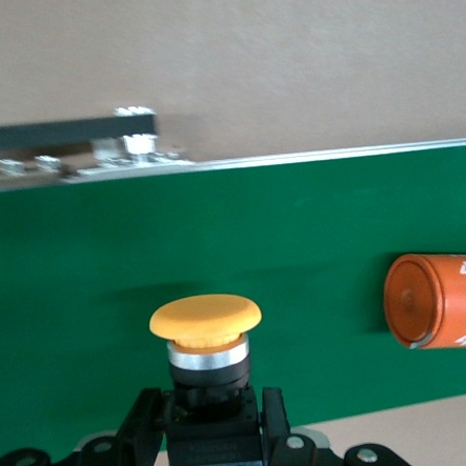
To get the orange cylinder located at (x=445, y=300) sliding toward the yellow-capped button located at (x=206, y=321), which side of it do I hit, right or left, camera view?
right
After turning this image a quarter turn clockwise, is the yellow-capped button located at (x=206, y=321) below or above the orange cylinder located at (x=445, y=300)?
above
